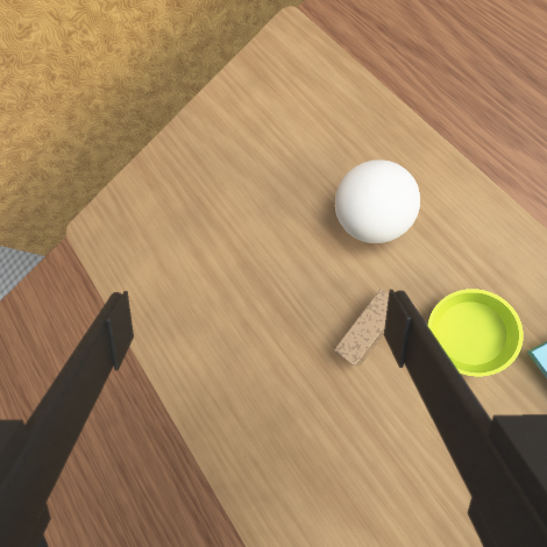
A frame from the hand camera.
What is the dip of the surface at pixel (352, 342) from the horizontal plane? 0 degrees.
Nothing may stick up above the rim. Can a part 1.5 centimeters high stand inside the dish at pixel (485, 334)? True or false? True.
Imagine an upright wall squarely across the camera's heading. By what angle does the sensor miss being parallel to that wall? 68 degrees.
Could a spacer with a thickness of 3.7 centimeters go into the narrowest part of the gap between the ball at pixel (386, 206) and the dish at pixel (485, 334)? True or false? True.
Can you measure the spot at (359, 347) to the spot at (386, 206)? 10.9 centimeters.
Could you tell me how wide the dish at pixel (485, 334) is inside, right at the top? 5.8 centimeters.
